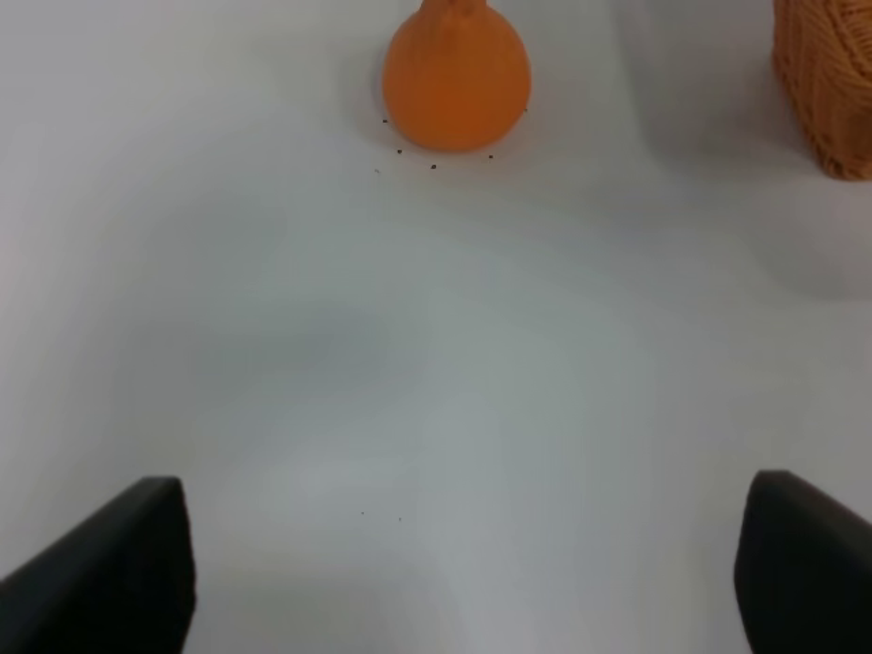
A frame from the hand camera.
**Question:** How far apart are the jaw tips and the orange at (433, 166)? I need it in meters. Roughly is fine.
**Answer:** 0.37

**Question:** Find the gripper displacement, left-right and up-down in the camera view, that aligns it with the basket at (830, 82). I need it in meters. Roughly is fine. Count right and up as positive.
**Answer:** (+0.18, +0.03)

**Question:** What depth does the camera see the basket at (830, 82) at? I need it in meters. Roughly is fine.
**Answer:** 0.39

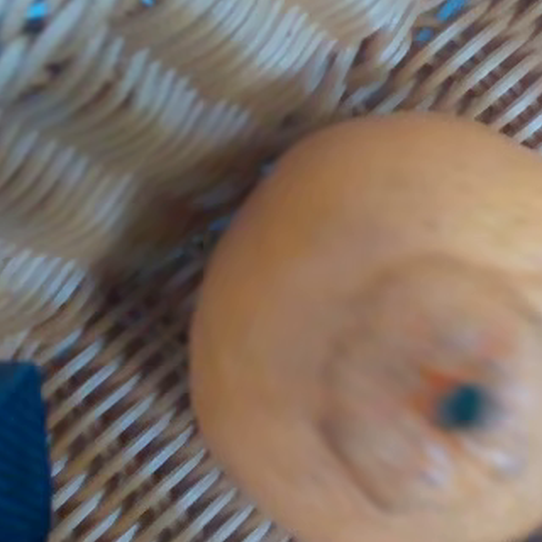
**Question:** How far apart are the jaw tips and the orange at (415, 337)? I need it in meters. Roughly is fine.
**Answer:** 0.03

